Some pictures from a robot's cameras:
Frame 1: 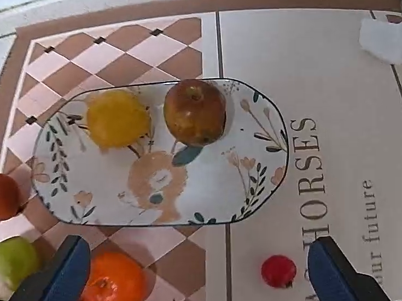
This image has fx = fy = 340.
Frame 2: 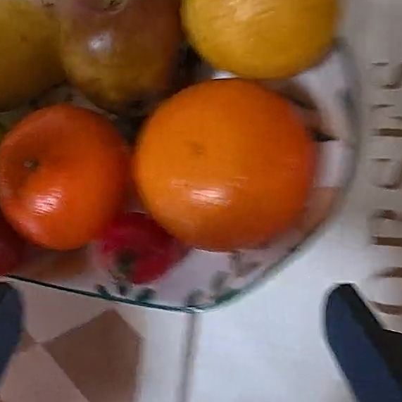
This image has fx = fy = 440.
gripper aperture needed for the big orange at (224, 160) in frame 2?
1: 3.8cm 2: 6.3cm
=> 2
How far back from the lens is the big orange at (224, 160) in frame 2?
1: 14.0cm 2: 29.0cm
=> 1
